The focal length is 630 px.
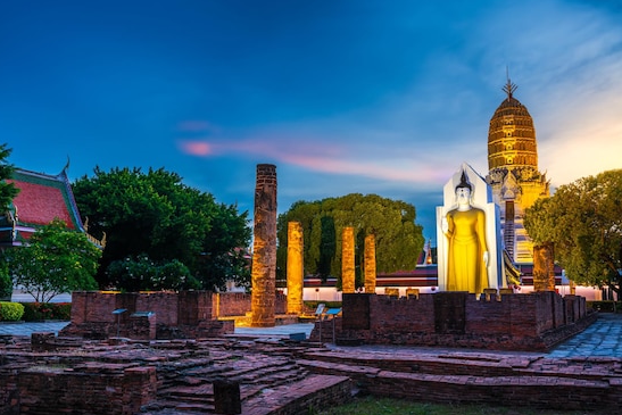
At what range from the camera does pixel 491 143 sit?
7247cm

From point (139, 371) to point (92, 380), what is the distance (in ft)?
1.70

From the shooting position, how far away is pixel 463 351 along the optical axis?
13.5 m

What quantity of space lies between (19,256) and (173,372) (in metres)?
19.4

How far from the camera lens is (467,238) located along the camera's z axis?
882 inches

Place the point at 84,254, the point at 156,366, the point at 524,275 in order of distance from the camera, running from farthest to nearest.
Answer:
1. the point at 524,275
2. the point at 84,254
3. the point at 156,366

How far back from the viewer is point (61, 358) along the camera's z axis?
841 centimetres

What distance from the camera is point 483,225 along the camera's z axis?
2231 centimetres

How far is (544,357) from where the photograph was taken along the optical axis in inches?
454

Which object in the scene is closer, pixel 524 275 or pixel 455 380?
pixel 455 380

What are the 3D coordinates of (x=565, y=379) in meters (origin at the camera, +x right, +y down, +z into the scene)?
(3.48, 2.35, 8.62)

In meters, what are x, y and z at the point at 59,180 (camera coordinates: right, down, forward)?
(-13.93, -1.51, 34.34)

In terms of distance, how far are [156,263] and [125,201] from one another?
3.74m

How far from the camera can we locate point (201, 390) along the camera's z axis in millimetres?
7320

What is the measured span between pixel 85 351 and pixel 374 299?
7.97 meters

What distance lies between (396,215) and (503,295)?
2794 centimetres

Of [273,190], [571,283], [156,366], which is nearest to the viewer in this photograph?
[156,366]

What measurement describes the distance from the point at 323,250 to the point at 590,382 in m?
34.9

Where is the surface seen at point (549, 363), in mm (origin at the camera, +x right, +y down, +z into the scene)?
(3917, 2558, 10337)

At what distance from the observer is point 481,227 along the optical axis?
73.3ft

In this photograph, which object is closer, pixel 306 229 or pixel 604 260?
pixel 604 260

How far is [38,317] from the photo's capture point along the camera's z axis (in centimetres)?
2467

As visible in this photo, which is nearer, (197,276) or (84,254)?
(84,254)
